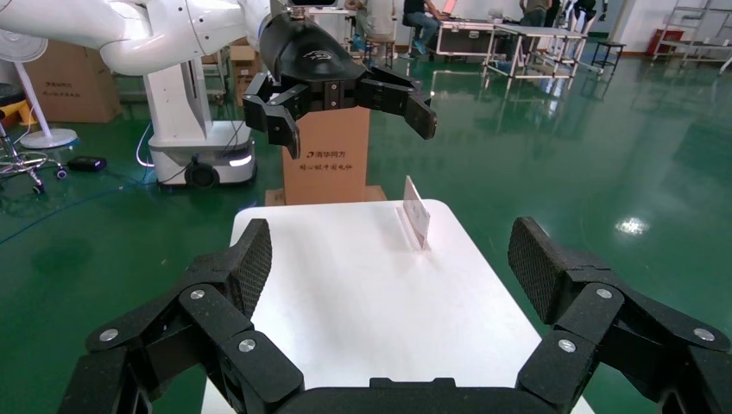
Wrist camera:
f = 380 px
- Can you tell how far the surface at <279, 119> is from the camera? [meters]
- around 0.259m
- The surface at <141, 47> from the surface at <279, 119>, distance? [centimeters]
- around 35.1cm
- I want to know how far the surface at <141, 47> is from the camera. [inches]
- around 18.9in
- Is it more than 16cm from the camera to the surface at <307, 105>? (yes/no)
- yes
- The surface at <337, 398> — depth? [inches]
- around 2.7in
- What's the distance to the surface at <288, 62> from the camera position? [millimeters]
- around 318mm
